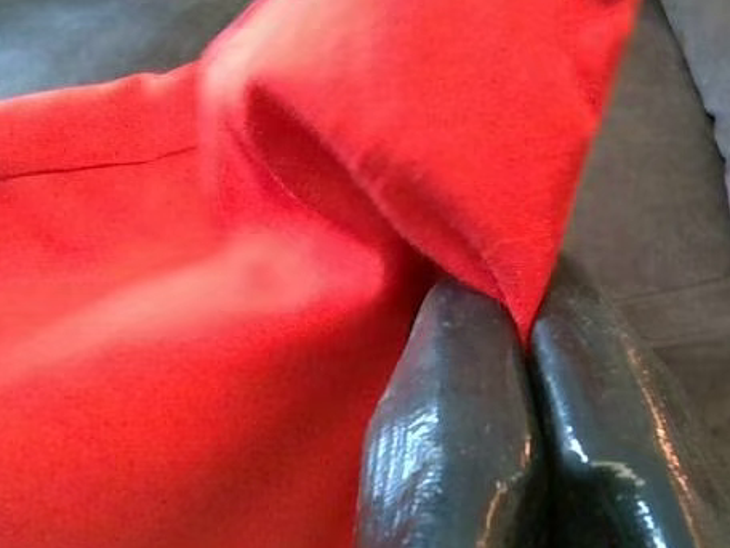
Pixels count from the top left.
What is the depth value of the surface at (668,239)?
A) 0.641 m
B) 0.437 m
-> B
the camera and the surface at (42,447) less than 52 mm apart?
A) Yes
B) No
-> B
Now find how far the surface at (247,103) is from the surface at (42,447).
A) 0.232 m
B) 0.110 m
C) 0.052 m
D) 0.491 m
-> C
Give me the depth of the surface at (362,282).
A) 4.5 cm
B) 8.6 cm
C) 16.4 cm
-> B
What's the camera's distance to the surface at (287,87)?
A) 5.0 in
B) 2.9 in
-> B
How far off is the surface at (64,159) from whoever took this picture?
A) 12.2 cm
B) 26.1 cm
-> A
